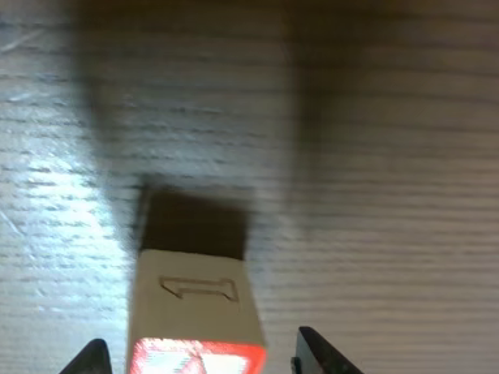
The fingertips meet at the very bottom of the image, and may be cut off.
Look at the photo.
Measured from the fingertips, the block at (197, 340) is 0.009 metres away.
